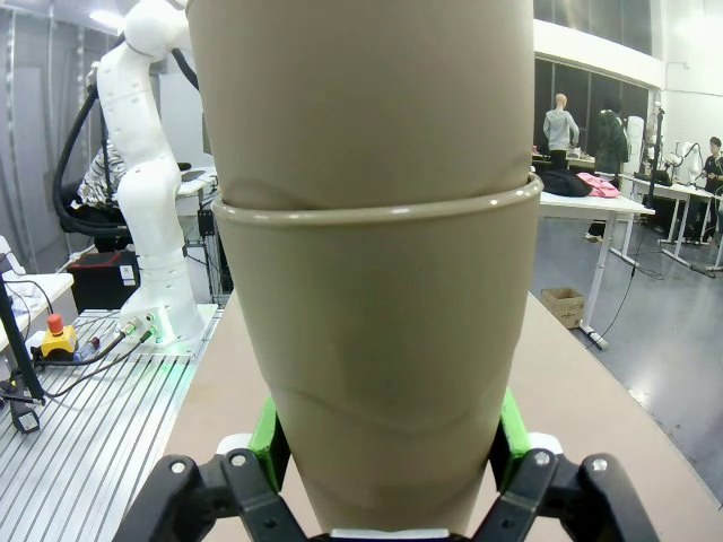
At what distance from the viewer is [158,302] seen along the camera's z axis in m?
0.818

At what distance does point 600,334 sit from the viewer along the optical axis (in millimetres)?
2339

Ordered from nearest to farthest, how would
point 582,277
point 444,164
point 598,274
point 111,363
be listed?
1. point 444,164
2. point 111,363
3. point 598,274
4. point 582,277

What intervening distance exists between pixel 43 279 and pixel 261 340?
1.199 meters

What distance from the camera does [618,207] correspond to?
5.932 ft

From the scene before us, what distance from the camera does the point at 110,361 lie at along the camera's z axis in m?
0.766

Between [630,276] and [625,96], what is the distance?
3.926 metres

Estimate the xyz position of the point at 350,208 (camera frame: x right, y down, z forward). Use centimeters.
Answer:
(-0.2, -1.2, 6.4)

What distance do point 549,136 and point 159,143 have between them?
5.327m

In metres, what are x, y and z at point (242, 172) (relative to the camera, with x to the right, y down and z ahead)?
(-0.021, -0.020, 0.067)

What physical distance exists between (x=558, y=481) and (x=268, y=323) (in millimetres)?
79

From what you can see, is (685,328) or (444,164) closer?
(444,164)

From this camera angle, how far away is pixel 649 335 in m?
2.295

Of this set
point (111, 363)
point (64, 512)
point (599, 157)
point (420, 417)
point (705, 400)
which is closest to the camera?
point (420, 417)

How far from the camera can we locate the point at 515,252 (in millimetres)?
73

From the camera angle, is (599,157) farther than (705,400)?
Yes

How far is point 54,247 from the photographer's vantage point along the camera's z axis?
3.372 m

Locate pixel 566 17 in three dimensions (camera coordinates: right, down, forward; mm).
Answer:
(3139, -4127, 4711)

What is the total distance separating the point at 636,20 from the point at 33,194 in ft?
27.703

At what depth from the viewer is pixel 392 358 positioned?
2.96 inches

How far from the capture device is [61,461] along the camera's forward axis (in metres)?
0.503

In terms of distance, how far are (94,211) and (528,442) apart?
3.121 meters

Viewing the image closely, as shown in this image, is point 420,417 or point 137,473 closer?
point 420,417
